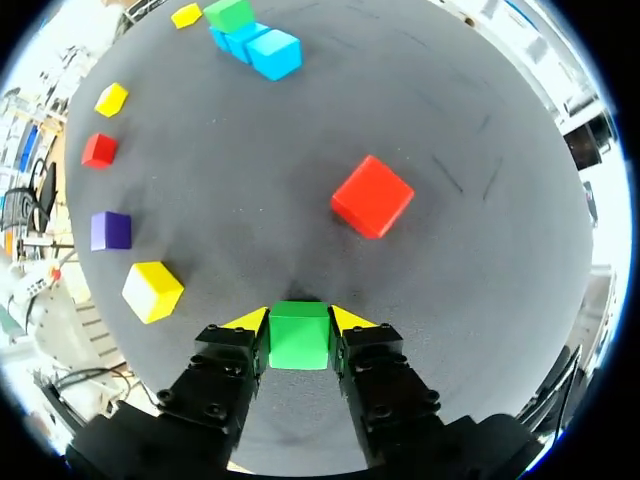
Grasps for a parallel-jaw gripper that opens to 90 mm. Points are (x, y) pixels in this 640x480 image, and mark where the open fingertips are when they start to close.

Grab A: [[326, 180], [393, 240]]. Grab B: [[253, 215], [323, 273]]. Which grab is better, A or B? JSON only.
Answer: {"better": "A", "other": "misses"}

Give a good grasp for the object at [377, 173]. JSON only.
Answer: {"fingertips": [[331, 174], [398, 233]]}

